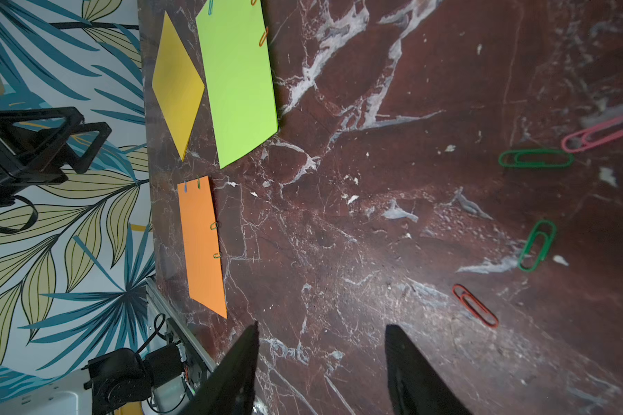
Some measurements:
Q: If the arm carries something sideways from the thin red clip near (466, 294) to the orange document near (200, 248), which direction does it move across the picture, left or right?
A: Left
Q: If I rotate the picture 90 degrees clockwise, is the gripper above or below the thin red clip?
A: Above
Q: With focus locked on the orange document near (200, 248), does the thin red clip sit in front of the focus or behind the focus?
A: In front of the focus
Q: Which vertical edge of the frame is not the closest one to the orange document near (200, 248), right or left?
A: Right
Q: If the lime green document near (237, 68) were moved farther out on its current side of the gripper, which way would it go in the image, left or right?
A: Left
